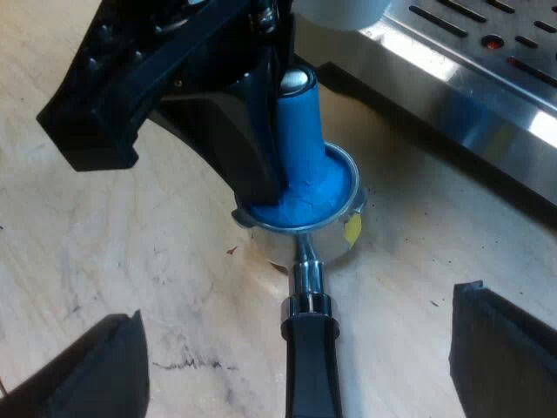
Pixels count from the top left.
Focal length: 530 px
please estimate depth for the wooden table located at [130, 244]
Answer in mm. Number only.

286

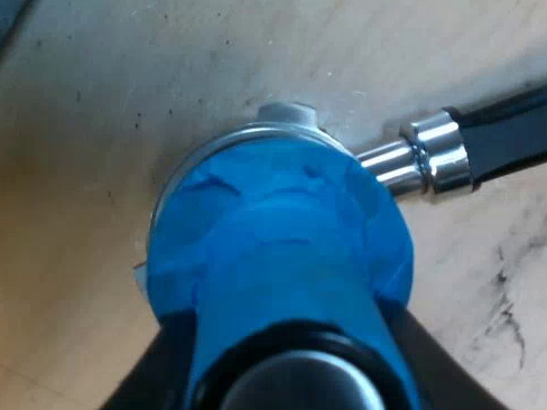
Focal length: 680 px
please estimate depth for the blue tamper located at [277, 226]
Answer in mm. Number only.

107

